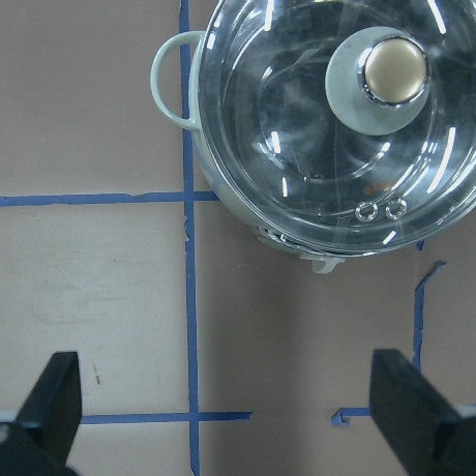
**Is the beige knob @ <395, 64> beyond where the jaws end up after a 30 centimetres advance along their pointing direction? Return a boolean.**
False

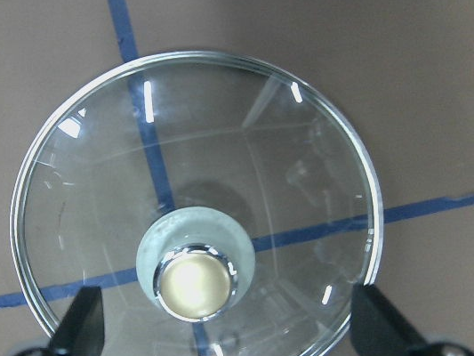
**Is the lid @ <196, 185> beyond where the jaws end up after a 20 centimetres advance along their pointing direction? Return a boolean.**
False

